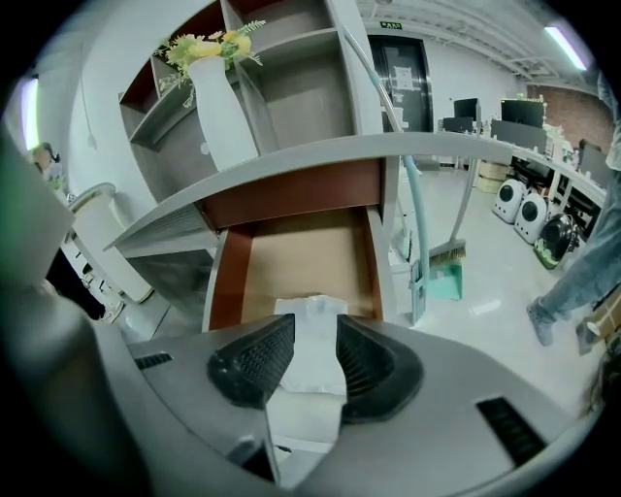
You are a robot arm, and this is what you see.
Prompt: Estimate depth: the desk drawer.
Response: 175 mm

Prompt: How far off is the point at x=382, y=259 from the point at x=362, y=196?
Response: 61 mm

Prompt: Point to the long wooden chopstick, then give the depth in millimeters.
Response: no long wooden chopstick visible

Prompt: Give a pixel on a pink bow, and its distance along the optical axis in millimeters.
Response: not in view

